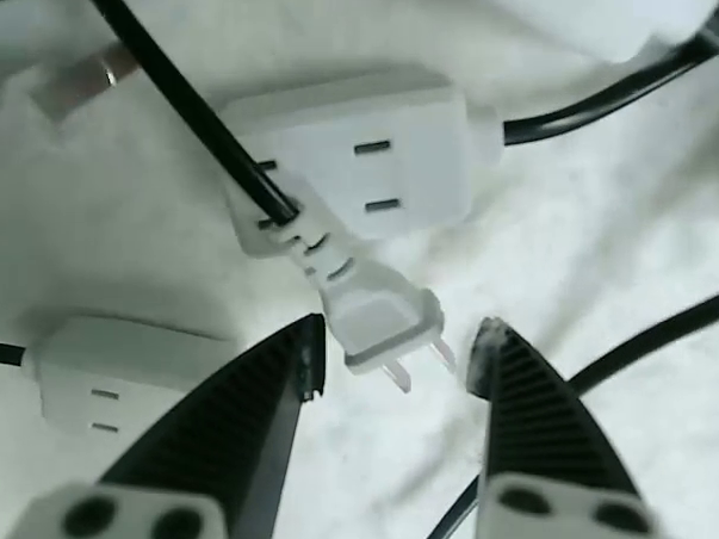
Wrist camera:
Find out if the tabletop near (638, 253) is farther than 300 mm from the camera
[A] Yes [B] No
[B] No
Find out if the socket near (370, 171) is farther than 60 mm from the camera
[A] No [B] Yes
[B] Yes
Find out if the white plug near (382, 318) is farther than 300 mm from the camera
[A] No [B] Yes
[A] No
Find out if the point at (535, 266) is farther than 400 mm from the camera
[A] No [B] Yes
[A] No
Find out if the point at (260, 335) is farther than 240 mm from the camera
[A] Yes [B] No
[B] No
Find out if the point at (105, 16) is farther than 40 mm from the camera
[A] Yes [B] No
[A] Yes
